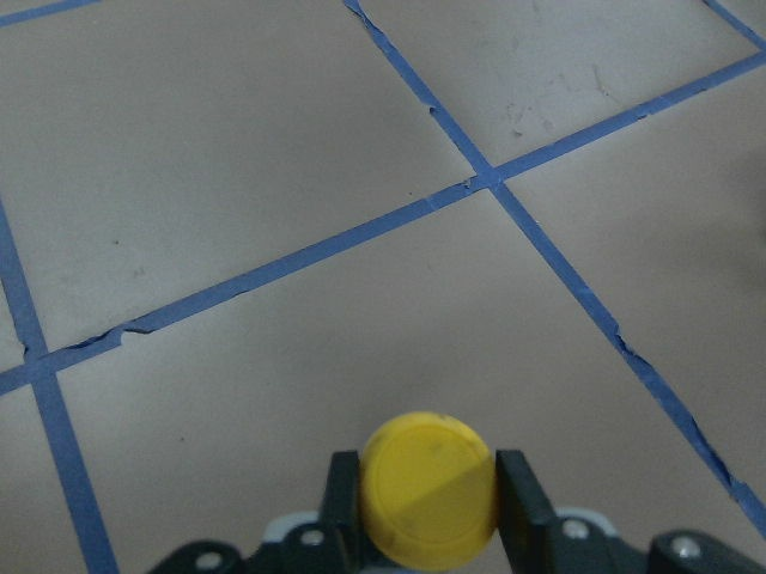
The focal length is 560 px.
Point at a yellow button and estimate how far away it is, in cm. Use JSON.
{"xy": [429, 490], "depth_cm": 13.9}
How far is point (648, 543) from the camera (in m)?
0.225
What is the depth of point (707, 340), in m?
0.270
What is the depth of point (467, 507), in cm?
13.9
